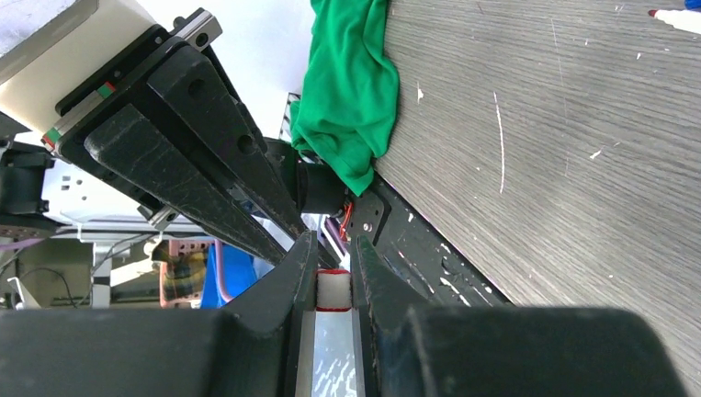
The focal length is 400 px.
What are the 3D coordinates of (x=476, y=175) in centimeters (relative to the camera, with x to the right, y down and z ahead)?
(10.1, -1.8, 32.2)

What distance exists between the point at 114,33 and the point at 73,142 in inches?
1.62

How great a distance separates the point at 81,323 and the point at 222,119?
0.136 m

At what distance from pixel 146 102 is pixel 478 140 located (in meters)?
0.253

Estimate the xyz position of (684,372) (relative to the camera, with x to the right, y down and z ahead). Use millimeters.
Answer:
(162, 85, 196)

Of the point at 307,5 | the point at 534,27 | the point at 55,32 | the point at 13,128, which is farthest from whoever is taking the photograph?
the point at 307,5

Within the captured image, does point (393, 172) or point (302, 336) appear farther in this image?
point (393, 172)

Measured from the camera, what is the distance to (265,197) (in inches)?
7.07

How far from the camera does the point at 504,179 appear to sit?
297 millimetres

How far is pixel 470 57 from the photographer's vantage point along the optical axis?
336mm

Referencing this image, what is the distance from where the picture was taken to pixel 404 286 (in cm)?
9.3

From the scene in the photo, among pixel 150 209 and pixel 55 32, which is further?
pixel 150 209

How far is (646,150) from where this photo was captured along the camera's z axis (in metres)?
0.215

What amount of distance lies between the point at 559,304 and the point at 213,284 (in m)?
0.805

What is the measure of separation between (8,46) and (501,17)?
0.312 meters

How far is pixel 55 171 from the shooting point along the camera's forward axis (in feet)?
1.303

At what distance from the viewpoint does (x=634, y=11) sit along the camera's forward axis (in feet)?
0.739

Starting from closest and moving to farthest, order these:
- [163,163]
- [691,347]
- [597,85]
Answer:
[163,163] < [691,347] < [597,85]

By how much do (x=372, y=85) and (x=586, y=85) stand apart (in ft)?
0.745

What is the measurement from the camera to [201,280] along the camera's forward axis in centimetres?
93.7

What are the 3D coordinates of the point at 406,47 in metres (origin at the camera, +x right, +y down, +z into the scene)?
(0.059, -0.160, 0.421)

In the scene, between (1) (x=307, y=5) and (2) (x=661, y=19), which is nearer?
(2) (x=661, y=19)

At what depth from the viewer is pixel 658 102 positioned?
0.697ft
